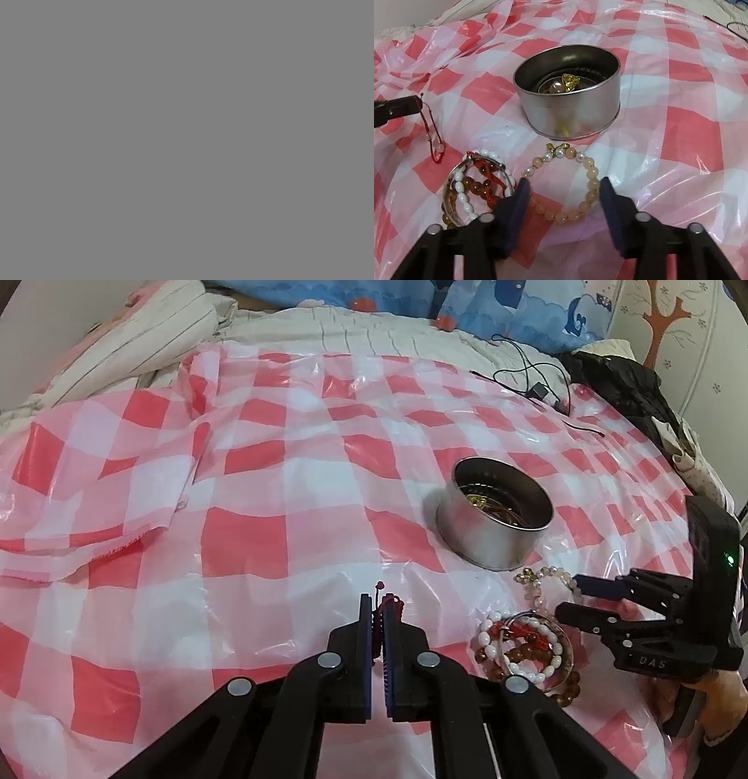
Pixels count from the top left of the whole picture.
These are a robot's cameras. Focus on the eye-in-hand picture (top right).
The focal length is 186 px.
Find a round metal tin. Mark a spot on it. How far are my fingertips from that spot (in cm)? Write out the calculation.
Where the fingertips would meet: at (566, 188), depth ≈ 12.9 cm
Round metal tin: at (568, 95), depth ≈ 12.7 cm
Forward = object depth − fingertip depth = 12.7 − 12.9 = -0.2 cm
Right of the fingertips ≈ 0.2 cm
Down from the fingertips ≈ -6.6 cm
Straight-line distance = √(forward² + right² + down²) = √((-0.2)² + 0.2² + (-6.6)²) = 6.6 cm
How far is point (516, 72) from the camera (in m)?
0.163
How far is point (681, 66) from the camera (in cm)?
18.4
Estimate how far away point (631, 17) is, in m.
0.316
